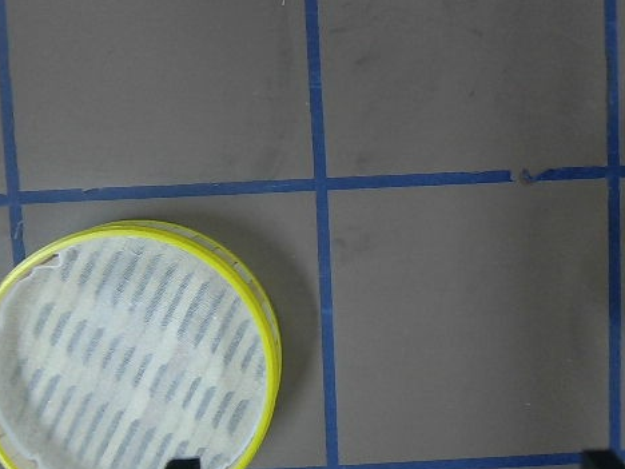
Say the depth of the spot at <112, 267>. 48.0 cm
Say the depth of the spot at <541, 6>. 47.9 cm
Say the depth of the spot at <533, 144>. 48.8 cm
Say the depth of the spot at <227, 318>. 48.0 cm
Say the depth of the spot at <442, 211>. 49.5 cm
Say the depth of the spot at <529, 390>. 50.5 cm
